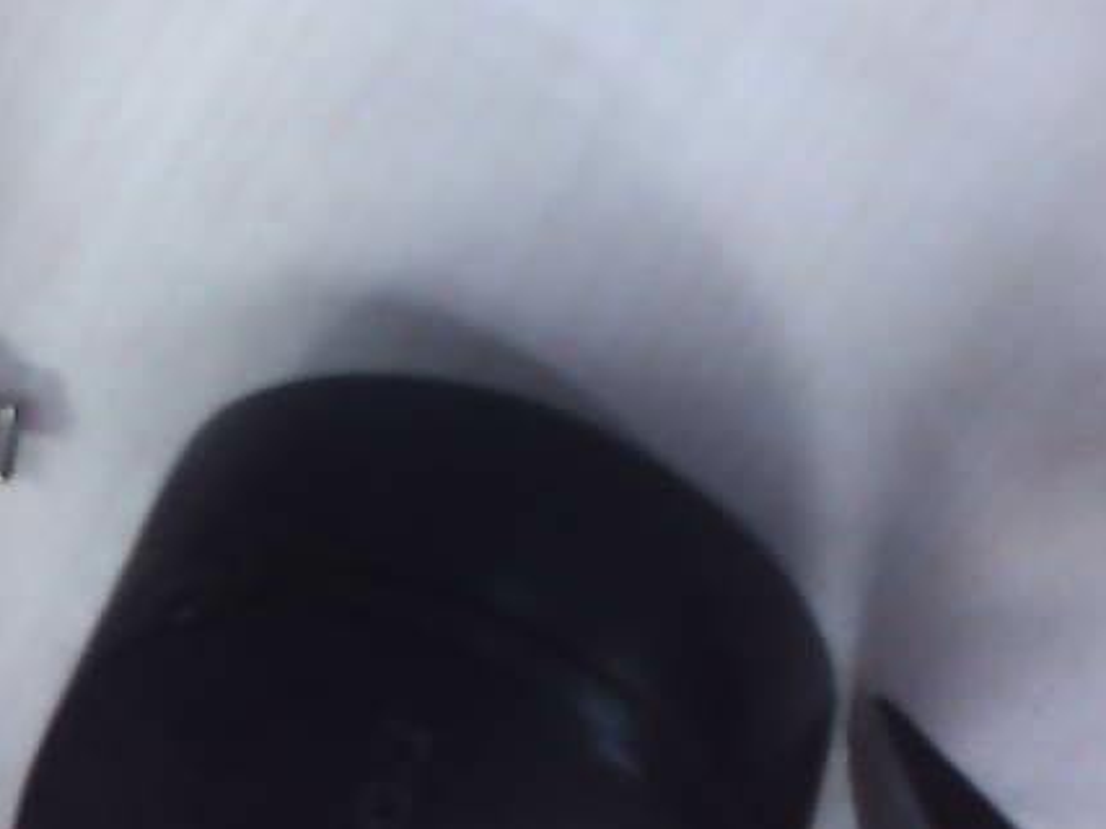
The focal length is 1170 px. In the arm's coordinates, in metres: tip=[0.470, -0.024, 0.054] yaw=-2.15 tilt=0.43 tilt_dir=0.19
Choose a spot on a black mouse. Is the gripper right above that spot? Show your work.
Black mouse: at (431, 643)
Where the gripper would land: (401, 717)
Gap right in the image: about 0.007 m
Gap up in the image: about 0.014 m
Image right, in the arm's axes = (cos(yaw), sin(yaw)) = (cos(-2.15), sin(-2.15)) = (-0.547, -0.837)
Image up, in the arm's axes = (-sin(yaw), cos(yaw)) = (0.837, -0.547)
Move = gap right * image right + gap up * image up = 0.007 * (-0.547, -0.837) + 0.014 * (0.837, -0.547) = (0.008, -0.014) m
New position = tip + move = (0.470, -0.024) + (0.008, -0.014) = (0.478, -0.038) m
Distance to move = sqrt(0.008^2 + (-0.014)^2) = 0.016 m
Lined up (within 0.02 m)? 0.016 < 0.02, so yes
